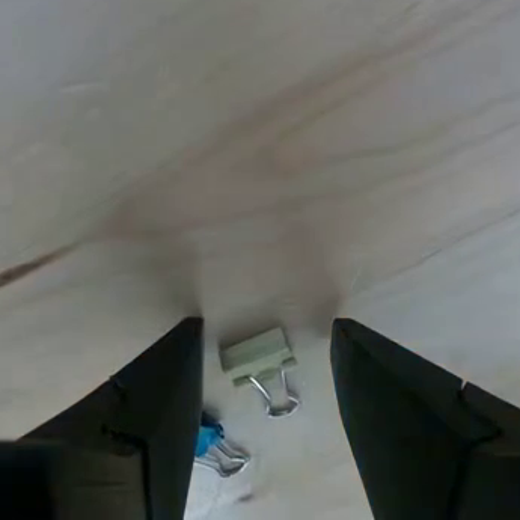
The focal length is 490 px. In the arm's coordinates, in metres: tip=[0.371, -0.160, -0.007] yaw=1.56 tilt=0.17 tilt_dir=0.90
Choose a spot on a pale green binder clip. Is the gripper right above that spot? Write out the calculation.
Pale green binder clip: pixel (260, 353)
Going straight down, the gripper lands at: (254, 339)
Gap right in the picture ≈ 0.000 m
Gap up in the picture ≈ 0.000 m
Picture right, in the arm's axes = (cos(yaw), sin(yaw)) = (cos(1.56), sin(1.56)) = (0.011, 1.000)
Picture up, in the arm's axes = (-sin(yaw), cos(yaw)) = (-1.000, 0.011)
Move = gap right · picture right + gap up · picture up = 0.000 · (0.011, 1.000) + 0.000 · (-1.000, 0.011) = (0.000, 0.000) m
New position = tip + move = (0.371, -0.160) + (0.000, 0.000) = (0.371, -0.160) m
Length of the move = √(0.000² + 0.000²) = 0.000 m
Lined up (within 0.02 m)? 0.000 < 0.02, so yes
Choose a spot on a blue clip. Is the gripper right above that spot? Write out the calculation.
Blue clip: pixel (216, 448)
Going straight down, the gripper lands at: (254, 339)
Gap right in the picture ≈ -0.009 m
Gap up in the picture ≈ -0.028 m
Picture right, in the arm's axes = (cos(yaw), sin(yaw)) = (cos(1.56), sin(1.56)) = (0.011, 1.000)
Picture up, in the arm's axes = (-sin(yaw), cos(yaw)) = (-1.000, 0.011)
Move = gap right · picture right + gap up · picture up = -0.009 · (0.011, 1.000) + (-0.028) · (-1.000, 0.011) = (0.028, -0.009) m
New position = tip + move = (0.371, -0.160) + (0.028, -0.009) = (0.399, -0.169) m
Length of the move = √(0.028² + (-0.009)²) = 0.029 m
Lined up (within 0.02 m)? 0.029 ≥ 0.02, so no
